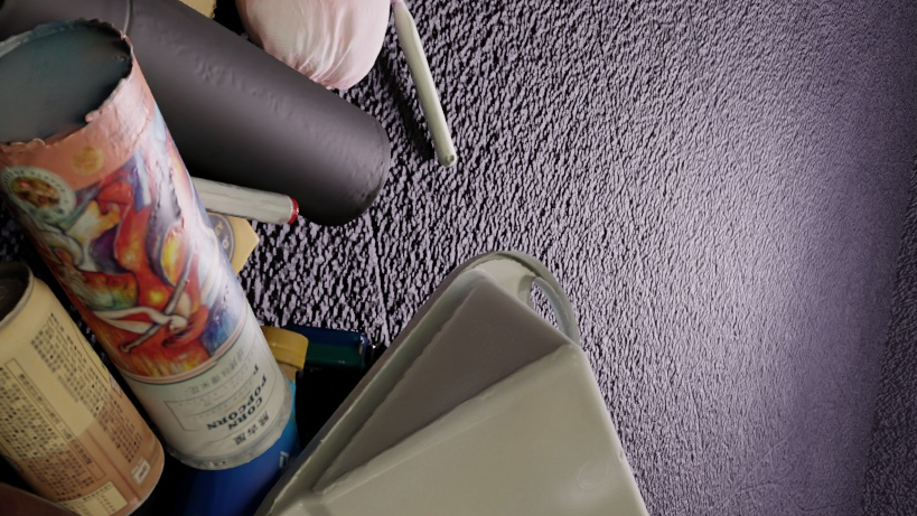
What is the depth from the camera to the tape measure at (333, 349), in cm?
59.5
